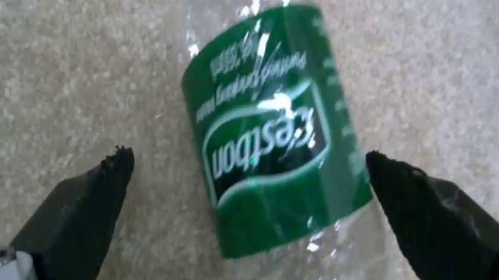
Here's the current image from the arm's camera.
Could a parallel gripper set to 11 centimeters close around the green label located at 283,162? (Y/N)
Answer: Y.
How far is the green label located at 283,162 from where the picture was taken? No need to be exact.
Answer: 0.09 meters.
